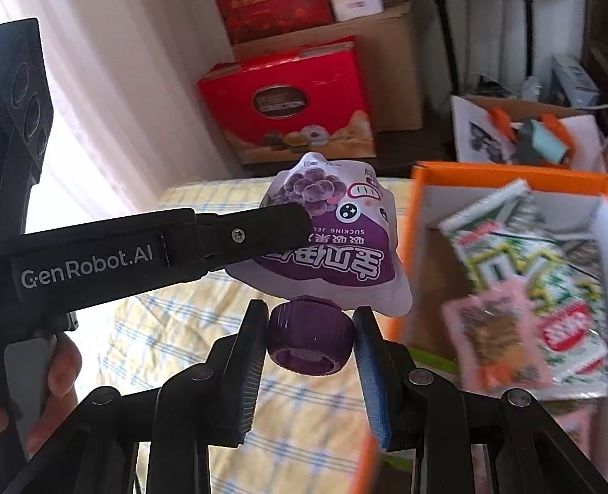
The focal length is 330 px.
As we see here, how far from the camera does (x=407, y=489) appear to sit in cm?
17.0

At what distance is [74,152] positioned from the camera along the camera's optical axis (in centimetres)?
37.0

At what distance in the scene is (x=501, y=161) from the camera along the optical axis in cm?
53.3

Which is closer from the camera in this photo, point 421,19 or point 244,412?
point 244,412

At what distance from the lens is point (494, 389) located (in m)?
0.17

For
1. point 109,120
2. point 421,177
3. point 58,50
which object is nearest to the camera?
point 421,177

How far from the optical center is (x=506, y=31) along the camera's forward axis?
64.2 cm

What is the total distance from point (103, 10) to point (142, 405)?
20.44 inches

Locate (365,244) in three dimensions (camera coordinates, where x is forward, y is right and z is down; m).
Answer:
(0.137, 0.026, -0.001)

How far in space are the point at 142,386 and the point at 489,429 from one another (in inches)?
12.24

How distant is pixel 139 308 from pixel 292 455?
0.784ft

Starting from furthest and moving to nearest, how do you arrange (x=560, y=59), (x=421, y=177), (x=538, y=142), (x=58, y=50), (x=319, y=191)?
(x=560, y=59)
(x=538, y=142)
(x=58, y=50)
(x=421, y=177)
(x=319, y=191)

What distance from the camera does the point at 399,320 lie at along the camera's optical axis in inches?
7.04

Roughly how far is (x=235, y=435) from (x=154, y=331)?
0.952ft

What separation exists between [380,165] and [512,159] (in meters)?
0.27

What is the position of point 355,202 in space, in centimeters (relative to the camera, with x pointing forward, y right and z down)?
(14.6, 2.3, -2.0)

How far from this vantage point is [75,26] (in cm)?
29.6

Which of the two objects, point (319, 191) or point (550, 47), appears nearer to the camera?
point (319, 191)

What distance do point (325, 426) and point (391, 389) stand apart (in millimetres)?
168

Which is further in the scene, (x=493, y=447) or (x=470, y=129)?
(x=470, y=129)

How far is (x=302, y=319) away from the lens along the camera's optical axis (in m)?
0.11

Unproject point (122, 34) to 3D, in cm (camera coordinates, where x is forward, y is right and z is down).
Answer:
(37.0, -27.7, -31.2)

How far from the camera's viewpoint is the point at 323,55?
0.49m
